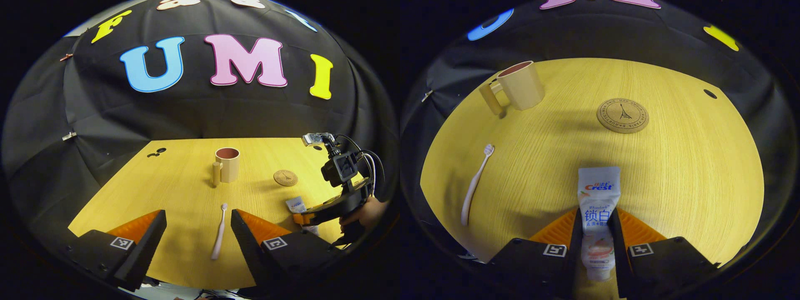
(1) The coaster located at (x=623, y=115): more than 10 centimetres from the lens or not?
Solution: yes
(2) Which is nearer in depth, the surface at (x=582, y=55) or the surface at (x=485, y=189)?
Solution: Weighing the surface at (x=582, y=55) against the surface at (x=485, y=189) for camera distance, the nearer is the surface at (x=485, y=189).
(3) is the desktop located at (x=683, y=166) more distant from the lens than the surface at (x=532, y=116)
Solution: no
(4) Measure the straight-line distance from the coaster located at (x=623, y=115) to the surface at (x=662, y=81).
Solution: Taking depth into account, the coaster located at (x=623, y=115) and the surface at (x=662, y=81) are 22.2 centimetres apart.
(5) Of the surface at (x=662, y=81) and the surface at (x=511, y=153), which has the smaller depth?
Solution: Of the surface at (x=662, y=81) and the surface at (x=511, y=153), the shallower in depth is the surface at (x=511, y=153).
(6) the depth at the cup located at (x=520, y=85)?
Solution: Relative to the camera, the cup located at (x=520, y=85) sits at a depth of 18.9 centimetres.
